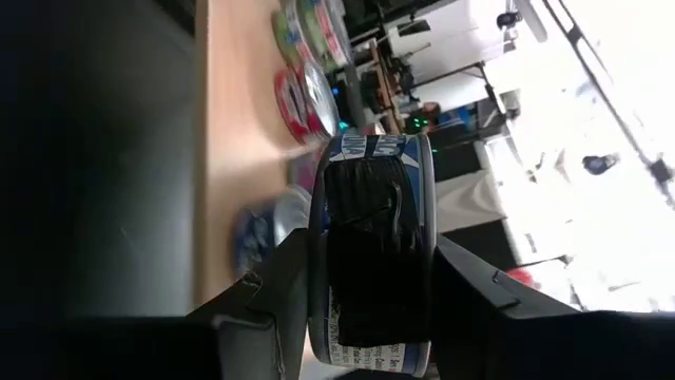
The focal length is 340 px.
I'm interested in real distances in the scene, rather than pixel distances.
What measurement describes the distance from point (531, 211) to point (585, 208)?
0.52m

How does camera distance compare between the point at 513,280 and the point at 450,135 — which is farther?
the point at 450,135

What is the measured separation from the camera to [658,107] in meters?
2.18

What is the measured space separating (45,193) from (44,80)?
95 millimetres

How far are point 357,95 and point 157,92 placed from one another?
3205 millimetres

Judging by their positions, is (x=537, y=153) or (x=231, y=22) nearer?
(x=231, y=22)

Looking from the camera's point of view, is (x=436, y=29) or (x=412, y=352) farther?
(x=436, y=29)

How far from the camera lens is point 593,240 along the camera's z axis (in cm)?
346.3

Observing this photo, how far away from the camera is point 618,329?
37 millimetres

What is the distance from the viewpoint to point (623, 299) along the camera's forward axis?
3217mm

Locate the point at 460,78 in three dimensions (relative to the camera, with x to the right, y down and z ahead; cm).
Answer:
(147.6, -129.5, 409.4)

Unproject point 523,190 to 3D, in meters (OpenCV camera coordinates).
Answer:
(2.226, 0.043, 4.073)

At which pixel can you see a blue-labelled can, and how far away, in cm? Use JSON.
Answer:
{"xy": [371, 248], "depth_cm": 9.0}

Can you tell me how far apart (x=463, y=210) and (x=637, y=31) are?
2906mm

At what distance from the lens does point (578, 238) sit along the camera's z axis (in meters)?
3.56

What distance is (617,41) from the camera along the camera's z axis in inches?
94.37

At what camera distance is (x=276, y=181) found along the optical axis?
27.6 cm

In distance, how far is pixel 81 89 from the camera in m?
0.30
